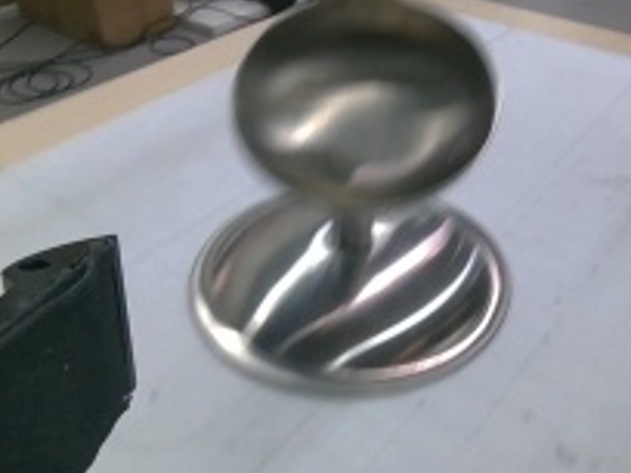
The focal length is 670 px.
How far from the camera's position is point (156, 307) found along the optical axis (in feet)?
1.01

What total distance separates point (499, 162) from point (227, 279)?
0.18 m

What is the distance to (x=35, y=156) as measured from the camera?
0.42m

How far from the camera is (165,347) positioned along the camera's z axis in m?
0.29

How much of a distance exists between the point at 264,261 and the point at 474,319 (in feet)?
0.33

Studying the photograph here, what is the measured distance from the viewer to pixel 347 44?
0.24 metres

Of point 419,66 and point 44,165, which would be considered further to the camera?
point 44,165

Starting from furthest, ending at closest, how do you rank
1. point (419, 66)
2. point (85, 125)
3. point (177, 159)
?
point (85, 125) → point (177, 159) → point (419, 66)

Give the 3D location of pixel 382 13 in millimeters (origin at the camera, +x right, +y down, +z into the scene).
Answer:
(24, -78, 234)

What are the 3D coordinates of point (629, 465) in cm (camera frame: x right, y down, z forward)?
(11.2, 8.2, 23.0)

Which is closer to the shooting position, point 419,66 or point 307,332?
point 419,66

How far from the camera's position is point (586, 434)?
0.793 ft

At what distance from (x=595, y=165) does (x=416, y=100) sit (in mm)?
209

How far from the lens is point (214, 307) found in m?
0.30

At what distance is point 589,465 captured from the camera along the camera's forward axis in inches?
9.11

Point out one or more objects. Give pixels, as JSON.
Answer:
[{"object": "bowl", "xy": [366, 94]}]

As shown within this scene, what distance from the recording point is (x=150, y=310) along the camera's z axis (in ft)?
1.01

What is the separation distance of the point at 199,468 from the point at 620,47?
52.4 centimetres
